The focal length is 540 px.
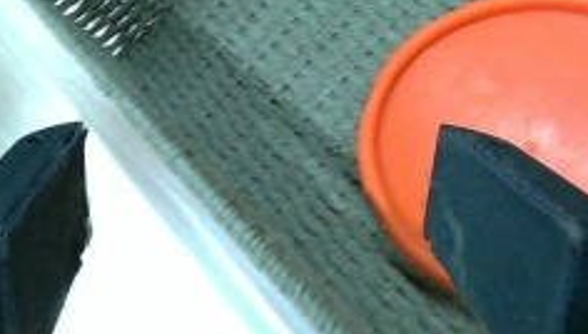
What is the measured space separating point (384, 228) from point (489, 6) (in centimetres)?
11.8

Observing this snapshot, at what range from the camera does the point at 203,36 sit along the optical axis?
1.166 feet

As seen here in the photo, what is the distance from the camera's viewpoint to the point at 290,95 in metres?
0.32

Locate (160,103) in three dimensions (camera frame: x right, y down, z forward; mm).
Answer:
(-88, -42, 348)

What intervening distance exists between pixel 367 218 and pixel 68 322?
0.636ft

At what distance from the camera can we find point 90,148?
365 mm

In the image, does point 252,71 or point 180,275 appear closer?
point 180,275

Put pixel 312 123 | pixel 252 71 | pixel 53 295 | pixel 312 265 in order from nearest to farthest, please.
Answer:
pixel 53 295, pixel 312 265, pixel 312 123, pixel 252 71

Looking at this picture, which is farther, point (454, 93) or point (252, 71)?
point (252, 71)

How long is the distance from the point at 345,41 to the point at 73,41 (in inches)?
6.22

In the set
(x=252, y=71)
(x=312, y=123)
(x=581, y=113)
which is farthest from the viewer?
(x=252, y=71)

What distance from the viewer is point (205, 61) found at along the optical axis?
1.144ft

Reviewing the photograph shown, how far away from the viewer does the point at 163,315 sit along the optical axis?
307 mm

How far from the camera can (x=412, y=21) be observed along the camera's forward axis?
313 millimetres

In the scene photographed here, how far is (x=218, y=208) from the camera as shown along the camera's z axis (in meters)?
0.18

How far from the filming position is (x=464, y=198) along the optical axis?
0.10 m

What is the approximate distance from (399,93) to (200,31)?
15.2cm

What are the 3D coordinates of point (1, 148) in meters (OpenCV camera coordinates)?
(-0.231, -0.013, 0.396)

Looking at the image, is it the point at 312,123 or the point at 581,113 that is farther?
the point at 312,123

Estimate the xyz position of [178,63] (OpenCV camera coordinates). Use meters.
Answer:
(-0.078, -0.070, 0.355)

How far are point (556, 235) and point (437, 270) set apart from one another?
6.81 inches

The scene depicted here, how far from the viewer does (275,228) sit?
297mm
